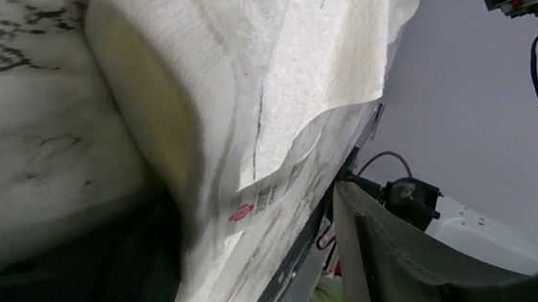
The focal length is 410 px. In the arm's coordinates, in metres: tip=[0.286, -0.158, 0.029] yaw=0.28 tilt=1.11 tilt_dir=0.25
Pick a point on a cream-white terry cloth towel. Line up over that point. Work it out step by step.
Cream-white terry cloth towel: pixel (244, 27)
Where the gripper would land: (204, 166)
Error right in the image ≈ 0.007 m
Error up in the image ≈ 0.065 m
Image right, in the arm's axes = (cos(yaw), sin(yaw)) = (cos(0.28), sin(0.28)) = (0.961, 0.276)
Image up, in the arm's axes = (-sin(yaw), cos(yaw)) = (-0.276, 0.961)
Move = error right * image right + error up * image up = 0.007 * (0.961, 0.276) + 0.065 * (-0.276, 0.961) = (-0.011, 0.064) m
Target = tip + move = (0.286, -0.158) + (-0.011, 0.064) = (0.275, -0.094) m
Distance to move = sqrt((-0.011)^2 + 0.064^2) = 0.065 m
Lined up already (within 0.02 m)? 0.065 >= 0.02, so no
